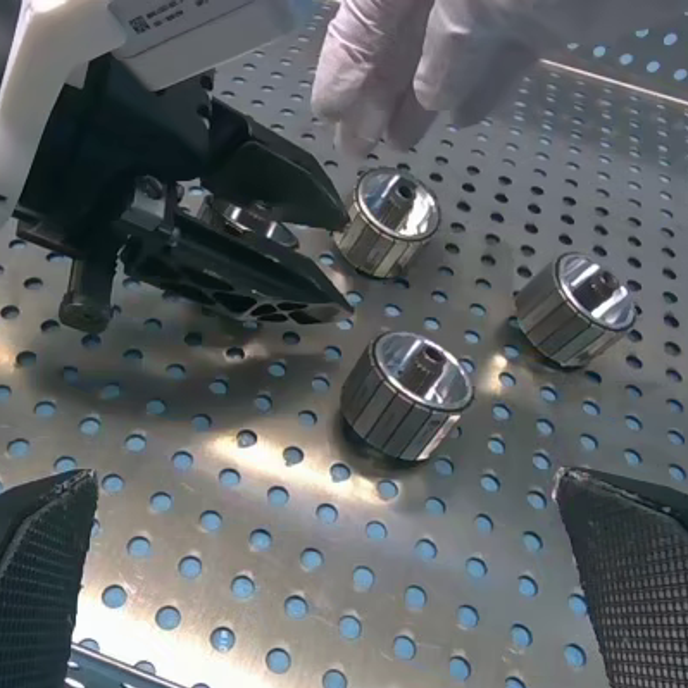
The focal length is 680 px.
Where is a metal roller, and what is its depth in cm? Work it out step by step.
Position in the image: (407, 388)
Endpoints: (368, 444), (439, 347)
Size in the image = √((439 − 368)² + (444 − 347)²) = 120 px
Physical size ≈ 4.2 cm
Depth = focal length × physical size / size in the image = 680 × 4.2 / 120 = 23.8 cm
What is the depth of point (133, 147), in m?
0.180
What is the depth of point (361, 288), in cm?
29.8
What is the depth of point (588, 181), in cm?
37.8
